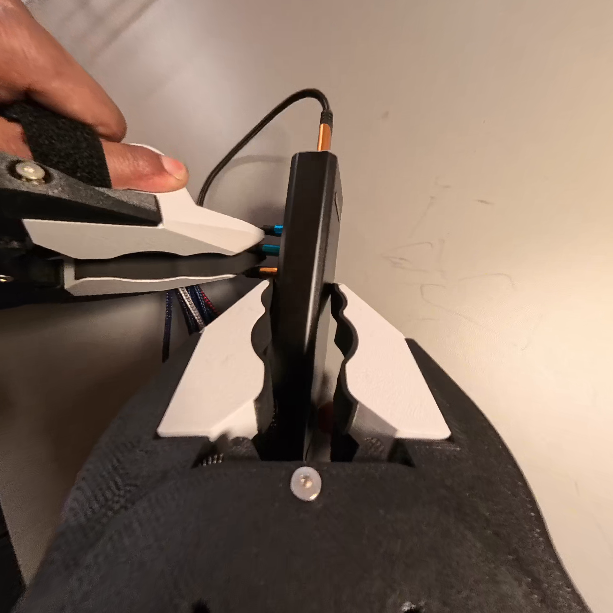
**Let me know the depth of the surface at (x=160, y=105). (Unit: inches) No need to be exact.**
The depth is 9 inches.

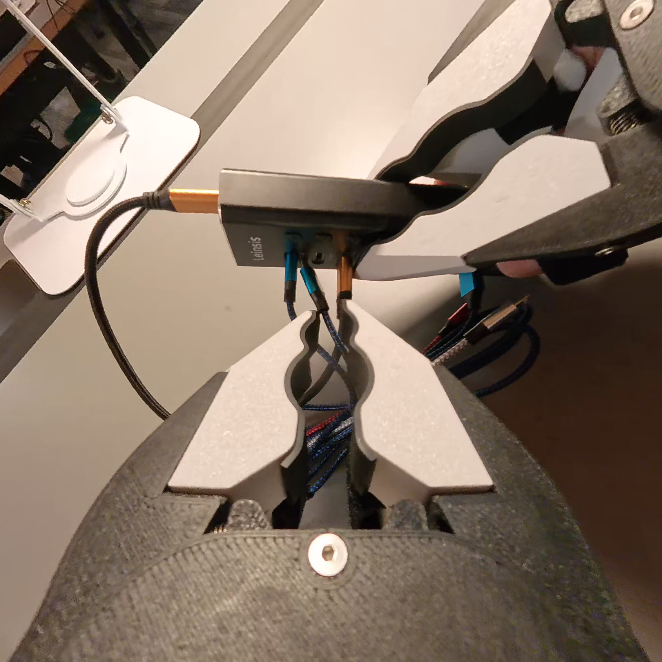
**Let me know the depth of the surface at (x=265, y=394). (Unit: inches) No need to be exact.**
The depth is 3 inches.

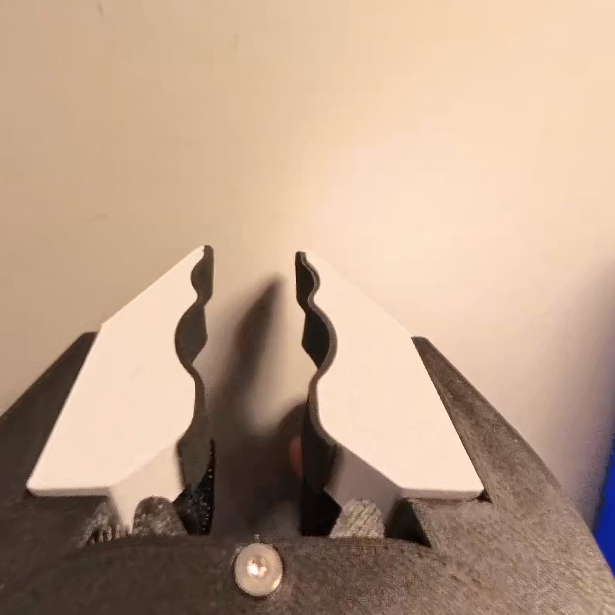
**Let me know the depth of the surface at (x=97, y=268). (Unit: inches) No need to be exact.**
The depth is 6 inches.

